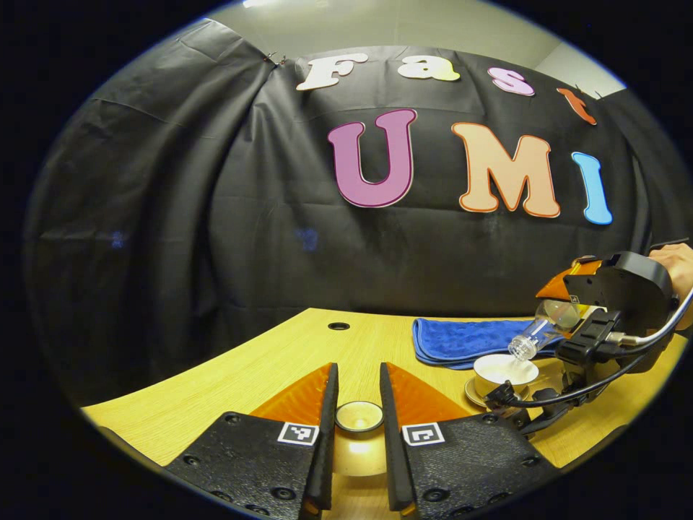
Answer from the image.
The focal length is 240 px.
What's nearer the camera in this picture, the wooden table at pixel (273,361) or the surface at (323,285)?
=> The wooden table at pixel (273,361).
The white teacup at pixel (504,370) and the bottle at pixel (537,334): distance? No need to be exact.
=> About 0.07 m.
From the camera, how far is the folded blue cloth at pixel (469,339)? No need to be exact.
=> About 0.37 m.
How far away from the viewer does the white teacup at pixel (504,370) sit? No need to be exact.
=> About 0.20 m.
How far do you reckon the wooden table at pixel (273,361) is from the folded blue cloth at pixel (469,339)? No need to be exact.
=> About 0.35 m.
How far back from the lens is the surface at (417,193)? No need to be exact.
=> About 0.58 m.
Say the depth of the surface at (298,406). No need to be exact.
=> About 0.09 m.
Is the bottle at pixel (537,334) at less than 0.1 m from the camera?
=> No.
